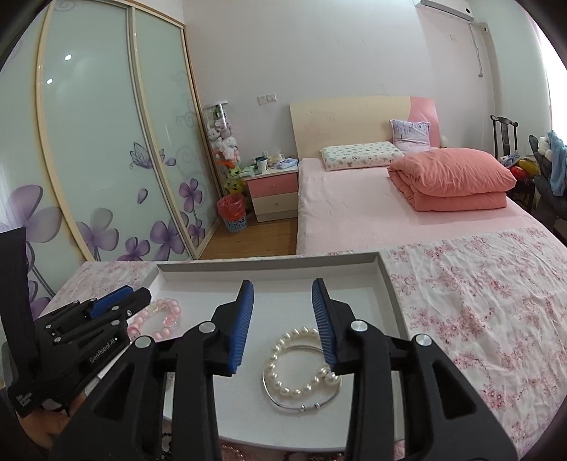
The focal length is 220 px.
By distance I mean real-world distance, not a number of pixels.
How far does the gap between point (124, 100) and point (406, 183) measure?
178.7 cm

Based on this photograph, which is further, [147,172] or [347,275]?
[147,172]

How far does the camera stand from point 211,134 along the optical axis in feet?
5.903

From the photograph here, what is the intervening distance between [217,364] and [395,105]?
7.390 feet

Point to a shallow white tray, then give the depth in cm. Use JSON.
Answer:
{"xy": [269, 264], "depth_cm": 27.5}

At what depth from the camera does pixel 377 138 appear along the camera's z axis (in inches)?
70.39

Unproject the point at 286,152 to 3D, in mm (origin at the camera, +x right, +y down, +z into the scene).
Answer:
(30, -756, 2044)

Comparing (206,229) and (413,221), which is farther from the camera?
(206,229)

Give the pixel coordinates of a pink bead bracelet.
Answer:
(170,311)

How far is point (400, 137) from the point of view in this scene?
5.412ft

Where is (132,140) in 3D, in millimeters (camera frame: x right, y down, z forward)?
(-947, -565, 1054)

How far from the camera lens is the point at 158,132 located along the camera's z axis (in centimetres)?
127.8

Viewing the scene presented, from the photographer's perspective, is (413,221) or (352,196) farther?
(352,196)

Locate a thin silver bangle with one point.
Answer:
(302, 407)

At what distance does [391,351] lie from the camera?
66mm

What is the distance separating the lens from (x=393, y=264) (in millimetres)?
269

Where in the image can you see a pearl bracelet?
(294, 355)

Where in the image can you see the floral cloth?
(478, 301)

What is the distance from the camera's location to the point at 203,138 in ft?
6.366

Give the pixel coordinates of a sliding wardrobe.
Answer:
[88, 159]

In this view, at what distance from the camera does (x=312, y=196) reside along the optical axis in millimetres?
1264

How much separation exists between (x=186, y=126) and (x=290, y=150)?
100.8 centimetres

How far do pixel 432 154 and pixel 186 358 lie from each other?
4.301 feet
